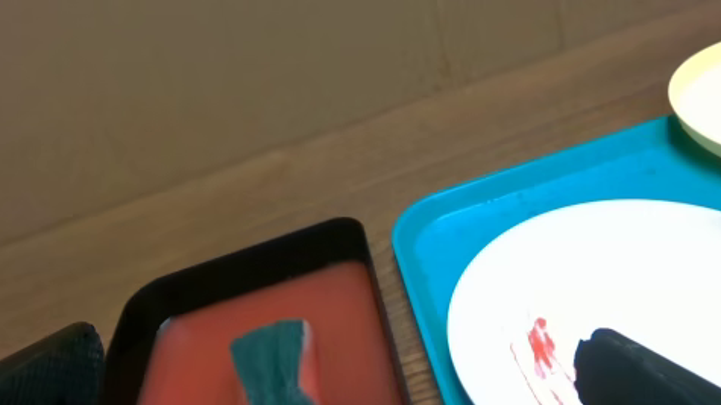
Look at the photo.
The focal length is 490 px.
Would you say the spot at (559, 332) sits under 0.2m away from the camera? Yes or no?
No.

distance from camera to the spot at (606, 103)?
0.475m.

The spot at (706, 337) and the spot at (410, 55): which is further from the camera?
The spot at (410, 55).

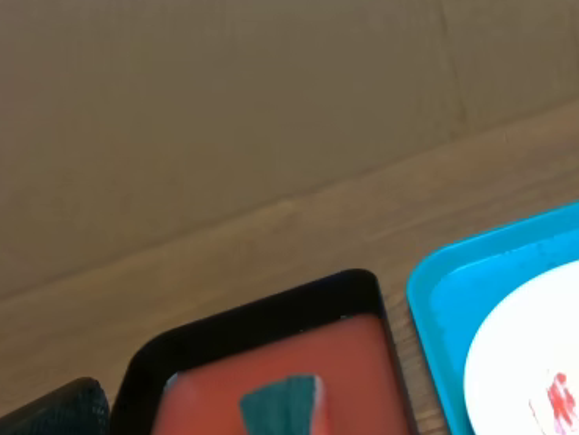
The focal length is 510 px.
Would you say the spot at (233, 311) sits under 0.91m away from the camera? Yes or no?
Yes.

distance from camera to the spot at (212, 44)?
0.574m.

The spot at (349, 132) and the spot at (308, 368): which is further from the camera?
The spot at (349, 132).

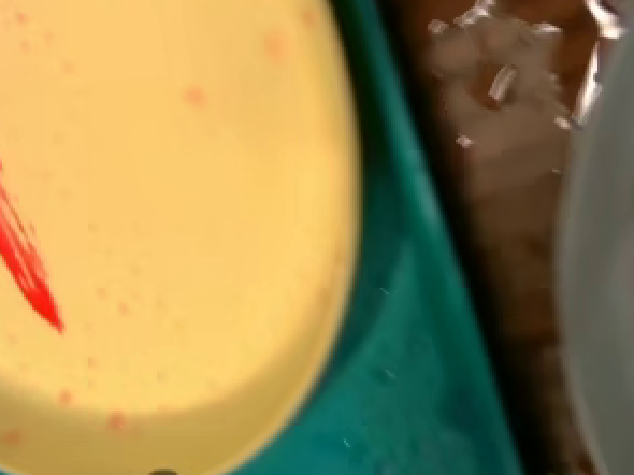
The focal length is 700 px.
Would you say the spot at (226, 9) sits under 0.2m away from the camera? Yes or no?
Yes.

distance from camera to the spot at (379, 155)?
0.153m.

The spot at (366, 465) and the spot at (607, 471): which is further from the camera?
The spot at (366, 465).

